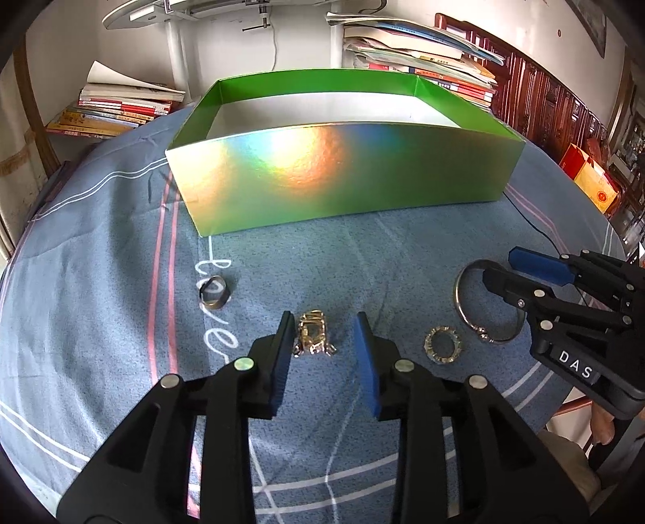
What's the z-distance of point <327, 160> from the camera?
a) 13.8 cm
b) 25.0 cm
c) 7.6 cm
d) 45.3 cm
a) 13.8 cm
What's the z-distance of point <525, 178> from the camera?
a) 89.9 cm
b) 46.6 cm
c) 12.5 cm
d) 24.2 cm
d) 24.2 cm
What's the z-distance of point <410, 214> from the camera?
a) 9.2 cm
b) 18.5 cm
b) 18.5 cm
What's the z-distance of point <320, 84> from the camera?
a) 12.3 cm
b) 25.9 cm
b) 25.9 cm
What's the z-distance of point <282, 250> from the camera?
a) 16.1 cm
b) 56.5 cm
c) 30.1 cm
a) 16.1 cm
What's the z-distance of point <294, 336> from the camera?
a) 11.5 cm
b) 2.6 cm
c) 5.5 cm
a) 11.5 cm
Let me know the depth of point <458, 183>.
a) 17.3 cm
b) 4.2 cm
c) 35.0 cm
d) 8.6 cm
a) 17.3 cm
What distance separates point <525, 178> from point <294, 336>?
a) 54.7 cm
b) 22.5 cm
c) 35.1 cm
c) 35.1 cm
